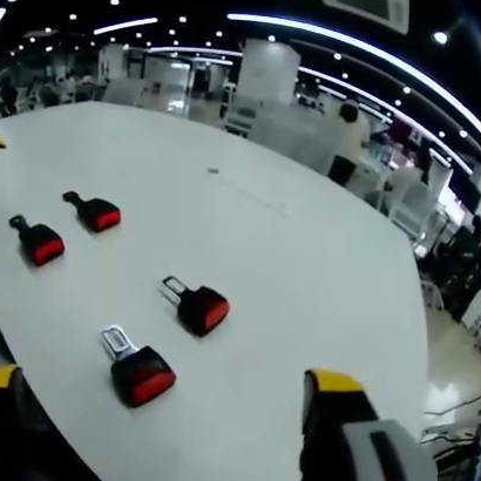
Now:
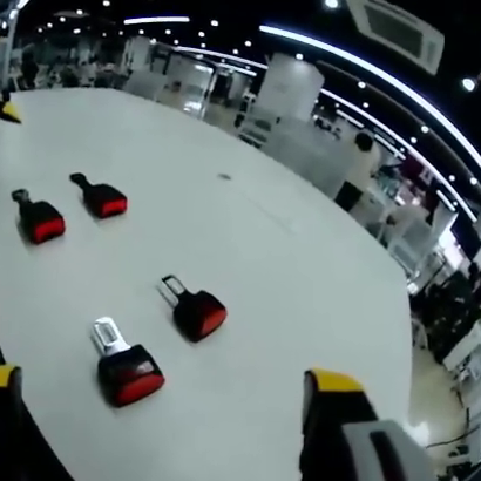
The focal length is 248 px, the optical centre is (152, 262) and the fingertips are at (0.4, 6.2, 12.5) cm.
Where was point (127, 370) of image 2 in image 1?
[138, 372]
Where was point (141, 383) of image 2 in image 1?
[153, 382]
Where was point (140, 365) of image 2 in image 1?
[150, 365]
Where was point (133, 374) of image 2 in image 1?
[145, 375]
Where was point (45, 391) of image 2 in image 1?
[65, 399]
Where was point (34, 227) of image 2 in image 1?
[35, 250]
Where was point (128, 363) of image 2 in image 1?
[139, 364]
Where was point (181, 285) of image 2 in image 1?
[181, 284]
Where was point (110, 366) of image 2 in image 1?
[123, 369]
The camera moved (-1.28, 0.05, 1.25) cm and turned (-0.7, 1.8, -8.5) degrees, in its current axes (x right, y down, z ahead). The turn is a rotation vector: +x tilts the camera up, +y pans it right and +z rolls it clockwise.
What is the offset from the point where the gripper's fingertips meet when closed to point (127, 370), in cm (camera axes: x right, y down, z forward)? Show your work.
Match in image 1: (138, 372)
Lens distortion: small
With the camera's turn undone = (138, 372) rotated by (0.7, -1.8, 8.5) degrees = (114, 365)
Parallax in x = 114 - 127 = -13 px
Pixels from centre = 114 - 152 = -38 px
Depth = (focal length * move right - pixels from centre * move ahead) / parallax = (248 * (-1.28) - (-38) * 1.25) / (-13) = (-317.44 - (-47.5)) / (-13) = -269.94 / (-13) = 20.8 cm
Right of the camera ~ -2.3 cm
Down from the camera ~ 9.8 cm
Offset = (right, down, depth) - fingertips = (-2.3, 9.8, 20.8) - (0.4, 6.2, 12.5) = (-2.7, 3.6, 8.3) cm
Between the fingers? no
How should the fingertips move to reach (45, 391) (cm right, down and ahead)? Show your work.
Match in image 1: (65, 399)
Lens distortion: too large to triangulate
Depth by eye ~ 18.9 cm
Right of the camera ~ -9.9 cm
Down from the camera ~ 11.8 cm
Offset = (right, down, depth) - fingertips = (-9.9, 11.8, 18.9) - (0.4, 6.2, 12.5) = (-10.3, 5.6, 6.4) cm
Between the fingers? no
